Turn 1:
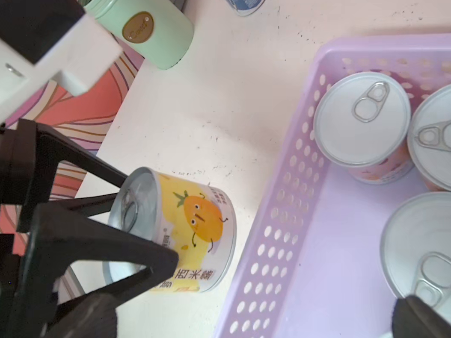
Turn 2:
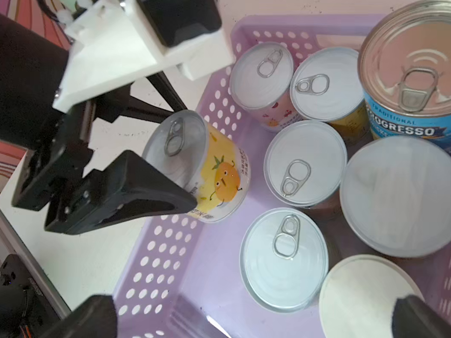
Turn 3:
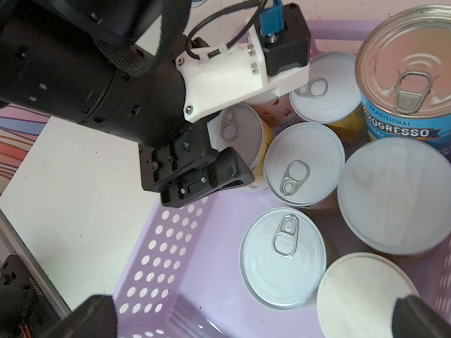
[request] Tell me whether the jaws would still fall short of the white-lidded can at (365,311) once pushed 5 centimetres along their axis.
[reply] yep
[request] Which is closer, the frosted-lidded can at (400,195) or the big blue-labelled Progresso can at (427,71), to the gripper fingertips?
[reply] the frosted-lidded can
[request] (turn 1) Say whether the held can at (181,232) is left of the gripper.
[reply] yep
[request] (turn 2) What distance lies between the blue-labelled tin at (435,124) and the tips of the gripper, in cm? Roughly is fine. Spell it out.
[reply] sixteen centimetres
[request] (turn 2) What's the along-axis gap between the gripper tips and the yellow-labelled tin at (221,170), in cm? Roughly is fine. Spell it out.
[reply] fourteen centimetres
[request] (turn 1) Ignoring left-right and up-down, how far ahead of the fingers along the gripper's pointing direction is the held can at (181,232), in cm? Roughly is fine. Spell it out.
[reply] eight centimetres
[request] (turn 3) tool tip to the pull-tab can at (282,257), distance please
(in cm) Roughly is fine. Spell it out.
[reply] fifteen centimetres
